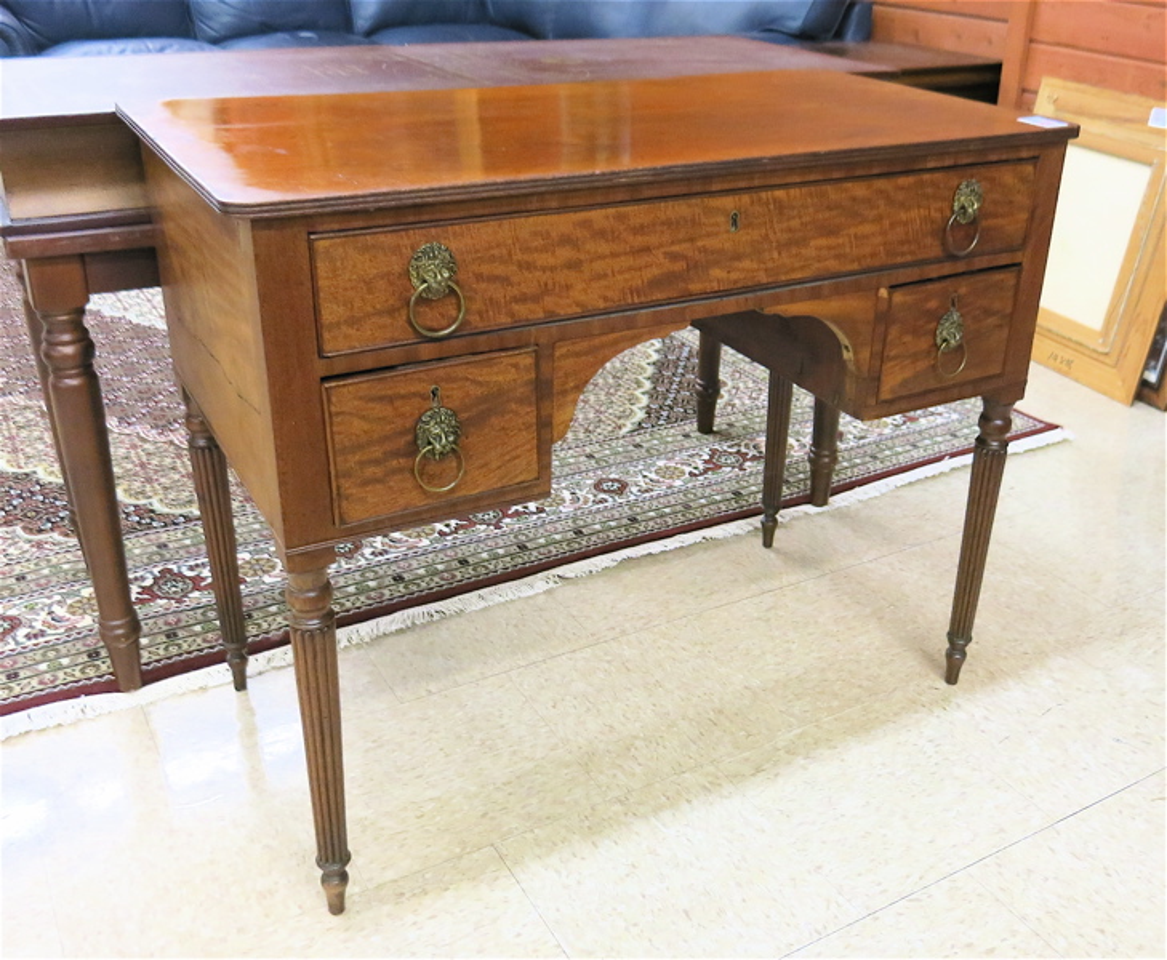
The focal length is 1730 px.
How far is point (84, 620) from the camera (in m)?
2.641
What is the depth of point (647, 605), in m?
2.746
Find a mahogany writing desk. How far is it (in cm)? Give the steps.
Position in the image: (549, 271)
Edge pixels: (178, 360), (1055, 194)
Apparent size = sqrt((1055 - 178)^2 + (360 - 194)^2) = 893 px
Physical size: about 102.0 cm
Distance from the camera = focal length * physical size / apparent size = 1730 * 102.0 / 893 = 197.6 cm
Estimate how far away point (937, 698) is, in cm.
252.2
